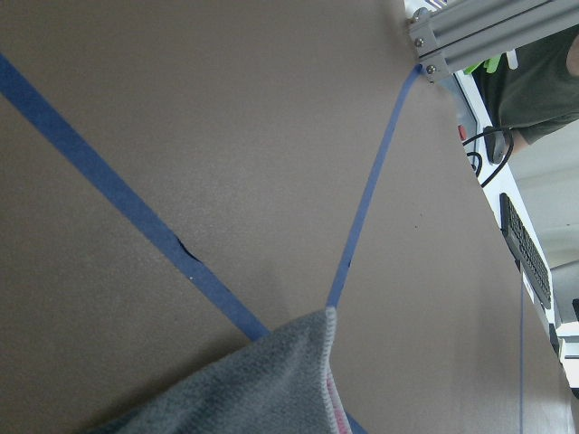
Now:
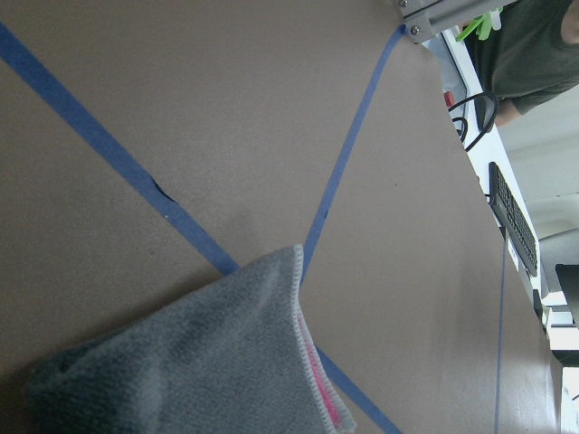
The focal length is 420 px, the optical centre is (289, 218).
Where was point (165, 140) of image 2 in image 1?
[190, 196]
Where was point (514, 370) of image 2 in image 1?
[536, 413]
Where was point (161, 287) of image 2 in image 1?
[185, 356]
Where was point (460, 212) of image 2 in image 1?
[478, 251]
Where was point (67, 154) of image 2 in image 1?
[92, 218]
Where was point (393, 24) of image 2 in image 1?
[410, 64]
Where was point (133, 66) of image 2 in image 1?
[159, 121]
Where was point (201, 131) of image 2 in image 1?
[226, 185]
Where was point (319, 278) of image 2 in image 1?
[343, 332]
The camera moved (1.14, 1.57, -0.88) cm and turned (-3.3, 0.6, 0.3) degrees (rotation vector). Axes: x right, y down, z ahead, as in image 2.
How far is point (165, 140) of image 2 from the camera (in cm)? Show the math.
Match in image 1: (190, 196)
Lens distortion: small
Corrected for the turn = (190, 196) rotated by (3.3, -0.6, -0.3) degrees = (185, 172)
Shift in y = 172 - 140 = 32 px
Pixels from centre = 172 - 218 = -46 px
Depth = (focal length · move down - pixels from centre · move ahead) / shift = (420 · 1.57 - (-46) · (-0.88)) / 32 = (659.4 - 40.48) / 32 = 618.92 / 32 = 19.3 cm
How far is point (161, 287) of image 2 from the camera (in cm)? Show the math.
Match in image 1: (185, 356)
Lens distortion: small
Corrected for the turn = (185, 356) rotated by (3.3, -0.6, -0.3) degrees = (183, 331)
Shift in y = 331 - 287 = 44 px
Pixels from centre = 331 - 218 = 113 px
Depth = (focal length · move down - pixels from centre · move ahead) / shift = (420 · 1.57 - 113 · (-0.88)) / 44 = (659.4 - (-99.44)) / 44 = 758.84 / 44 = 17.2 cm
